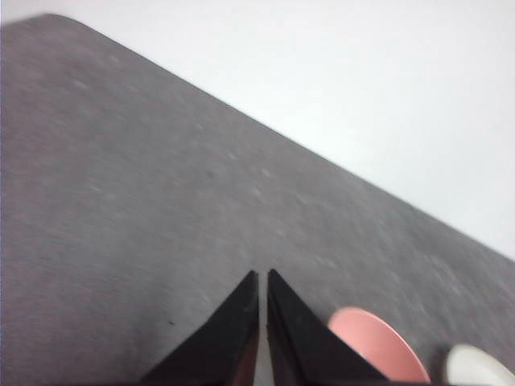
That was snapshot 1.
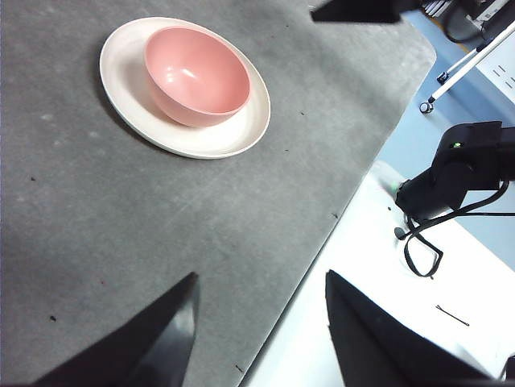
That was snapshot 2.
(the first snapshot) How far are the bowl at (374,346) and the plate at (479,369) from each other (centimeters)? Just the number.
22.3

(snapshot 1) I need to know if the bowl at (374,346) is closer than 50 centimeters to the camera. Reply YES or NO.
YES.

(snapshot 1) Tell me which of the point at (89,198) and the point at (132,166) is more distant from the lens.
point at (132,166)

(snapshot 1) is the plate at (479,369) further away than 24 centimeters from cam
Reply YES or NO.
YES.

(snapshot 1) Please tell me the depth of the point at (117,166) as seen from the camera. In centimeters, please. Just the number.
41.8

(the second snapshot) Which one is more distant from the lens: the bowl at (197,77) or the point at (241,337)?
bowl at (197,77)

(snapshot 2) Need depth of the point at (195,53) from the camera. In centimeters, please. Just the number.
43.8

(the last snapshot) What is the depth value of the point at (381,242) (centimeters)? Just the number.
48.4

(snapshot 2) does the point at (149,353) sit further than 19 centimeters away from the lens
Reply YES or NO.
NO.

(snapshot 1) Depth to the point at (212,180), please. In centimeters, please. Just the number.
50.0

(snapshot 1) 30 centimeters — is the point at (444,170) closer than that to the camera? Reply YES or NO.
NO.

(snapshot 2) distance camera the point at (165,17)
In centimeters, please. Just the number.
45.6

